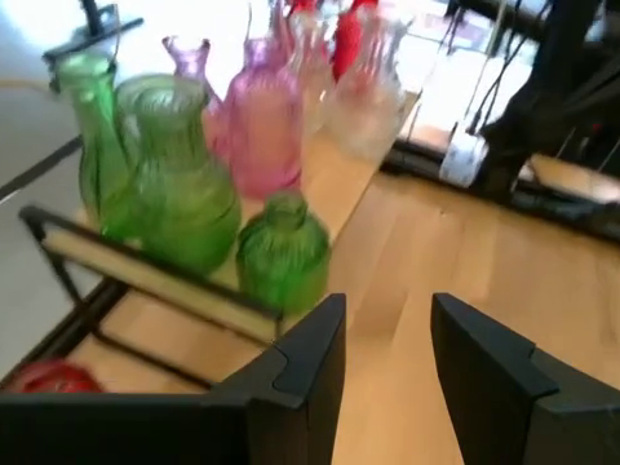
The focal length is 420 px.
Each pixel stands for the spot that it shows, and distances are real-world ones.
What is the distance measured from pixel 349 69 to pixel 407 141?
0.324 m

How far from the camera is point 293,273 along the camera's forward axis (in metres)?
0.268

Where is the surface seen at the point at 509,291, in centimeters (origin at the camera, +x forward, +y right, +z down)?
(50.6, 25.3, 7.4)

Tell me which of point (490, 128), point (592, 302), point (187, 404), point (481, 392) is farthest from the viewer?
point (490, 128)

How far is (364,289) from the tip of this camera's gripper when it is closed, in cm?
39.4

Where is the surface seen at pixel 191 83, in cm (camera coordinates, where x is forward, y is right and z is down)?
(24.9, -6.8, -8.6)

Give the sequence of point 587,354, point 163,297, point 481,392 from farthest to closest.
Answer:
point 587,354 → point 163,297 → point 481,392

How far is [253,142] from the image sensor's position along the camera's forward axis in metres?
0.337

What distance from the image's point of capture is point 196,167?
26.2 cm

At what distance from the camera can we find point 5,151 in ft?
6.451

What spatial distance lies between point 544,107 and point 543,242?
0.634ft

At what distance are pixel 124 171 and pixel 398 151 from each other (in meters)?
0.465

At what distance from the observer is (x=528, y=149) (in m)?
0.542

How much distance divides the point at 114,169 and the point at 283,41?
223 mm

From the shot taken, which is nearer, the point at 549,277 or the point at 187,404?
the point at 187,404

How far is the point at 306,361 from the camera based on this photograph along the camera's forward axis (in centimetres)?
6.8

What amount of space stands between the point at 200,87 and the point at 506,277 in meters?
0.444

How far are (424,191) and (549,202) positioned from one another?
190 millimetres

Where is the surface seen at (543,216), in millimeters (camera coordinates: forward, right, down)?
(594, 349, -24)

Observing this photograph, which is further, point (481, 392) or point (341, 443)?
point (341, 443)

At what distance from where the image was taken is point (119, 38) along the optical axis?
2.771 m

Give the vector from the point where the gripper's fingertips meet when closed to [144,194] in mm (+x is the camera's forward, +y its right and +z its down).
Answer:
(166, -124, -44)

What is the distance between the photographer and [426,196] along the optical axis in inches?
24.39

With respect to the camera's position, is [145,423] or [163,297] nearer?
[145,423]

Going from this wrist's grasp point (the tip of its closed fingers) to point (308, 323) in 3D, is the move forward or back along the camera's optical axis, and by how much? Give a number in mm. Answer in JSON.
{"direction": "back", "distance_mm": 23}

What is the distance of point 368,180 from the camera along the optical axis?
1.330ft

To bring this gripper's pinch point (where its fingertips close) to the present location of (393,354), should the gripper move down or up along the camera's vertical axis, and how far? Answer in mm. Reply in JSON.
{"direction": "down", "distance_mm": 111}
